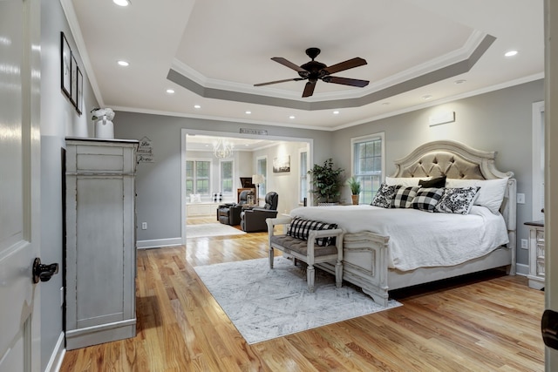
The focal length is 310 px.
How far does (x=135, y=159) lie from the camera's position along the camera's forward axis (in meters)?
2.31

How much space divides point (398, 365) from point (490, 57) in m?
3.08

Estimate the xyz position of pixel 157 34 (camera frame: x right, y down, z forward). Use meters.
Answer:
(-1.06, -1.32, 2.66)

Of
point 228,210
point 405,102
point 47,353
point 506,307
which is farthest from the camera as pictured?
point 228,210

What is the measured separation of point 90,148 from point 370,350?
7.86 feet

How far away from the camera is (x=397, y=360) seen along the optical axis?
6.48ft

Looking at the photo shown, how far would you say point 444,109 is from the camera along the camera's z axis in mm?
4688

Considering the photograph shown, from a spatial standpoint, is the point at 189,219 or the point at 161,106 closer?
the point at 161,106

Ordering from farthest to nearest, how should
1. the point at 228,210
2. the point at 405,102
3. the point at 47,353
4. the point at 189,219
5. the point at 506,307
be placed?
the point at 189,219, the point at 228,210, the point at 405,102, the point at 506,307, the point at 47,353

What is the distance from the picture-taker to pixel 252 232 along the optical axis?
6.88m

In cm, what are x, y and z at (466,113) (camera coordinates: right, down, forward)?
(268, -104, 440)

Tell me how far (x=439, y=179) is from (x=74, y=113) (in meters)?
4.30

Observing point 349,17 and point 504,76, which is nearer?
point 349,17

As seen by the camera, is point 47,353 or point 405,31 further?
point 405,31

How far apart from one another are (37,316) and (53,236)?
1.14 m

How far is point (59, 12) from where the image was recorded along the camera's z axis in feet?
6.86

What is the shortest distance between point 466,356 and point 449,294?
3.94 ft

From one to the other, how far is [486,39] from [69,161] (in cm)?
384

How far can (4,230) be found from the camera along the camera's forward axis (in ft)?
2.33

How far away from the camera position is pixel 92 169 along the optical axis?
7.06 feet

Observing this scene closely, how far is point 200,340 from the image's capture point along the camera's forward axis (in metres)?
2.24

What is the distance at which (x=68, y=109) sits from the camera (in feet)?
7.91

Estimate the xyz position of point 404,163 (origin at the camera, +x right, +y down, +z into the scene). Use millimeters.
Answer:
(2132, -384, 5188)
